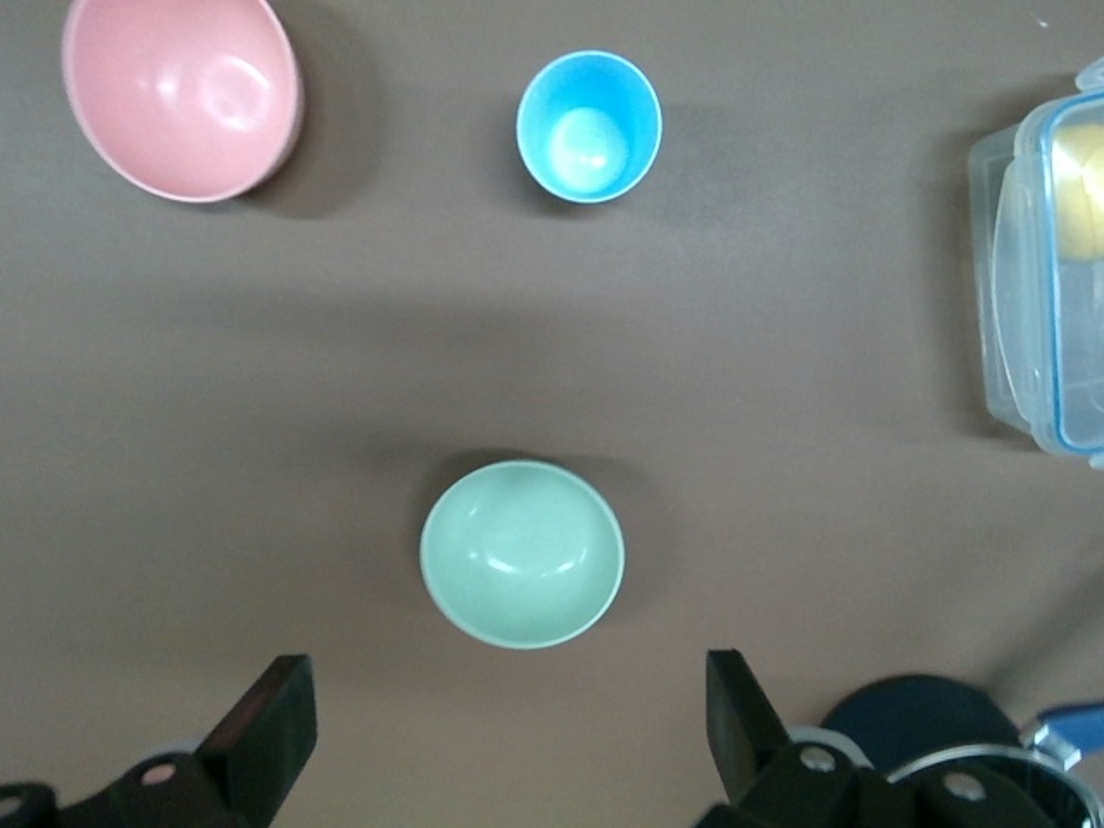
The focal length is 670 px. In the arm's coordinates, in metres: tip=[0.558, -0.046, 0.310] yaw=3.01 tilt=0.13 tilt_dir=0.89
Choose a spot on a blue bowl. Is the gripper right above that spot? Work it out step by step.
Blue bowl: at (589, 112)
Spot straight below the gripper: (565, 401)
Gap right in the image ~ 0.017 m
Gap up in the image ~ 0.189 m
Image right, in the arm's axes = (cos(yaw), sin(yaw)) = (cos(3.01), sin(3.01)) = (-0.991, 0.131)
Image up, in the arm's axes = (-sin(yaw), cos(yaw)) = (-0.131, -0.991)
Move = gap right * image right + gap up * image up = 0.017 * (-0.991, 0.131) + 0.189 * (-0.131, -0.991) = (-0.042, -0.185) m
New position = tip + move = (0.558, -0.046) + (-0.042, -0.185) = (0.516, -0.231) m
Distance to move = sqrt((-0.042)**2 + (-0.185)**2) = 0.190 m
Lined up (within 0.02 m)? 0.190 >= 0.02, so no
